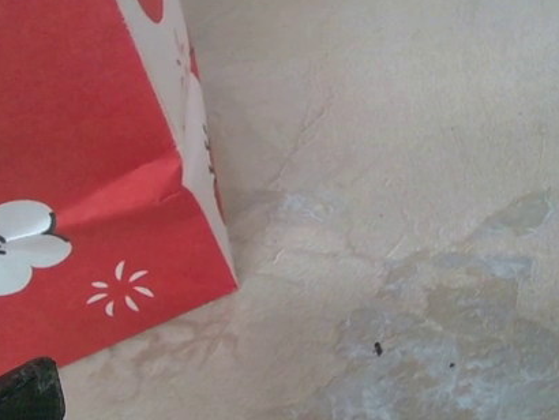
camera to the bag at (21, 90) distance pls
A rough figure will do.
around 11 cm

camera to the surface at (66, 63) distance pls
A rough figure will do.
around 11 cm

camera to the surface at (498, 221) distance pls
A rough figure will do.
around 18 cm

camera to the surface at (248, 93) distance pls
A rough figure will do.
around 25 cm

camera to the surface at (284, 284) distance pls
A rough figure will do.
around 18 cm

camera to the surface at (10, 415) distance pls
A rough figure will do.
around 8 cm

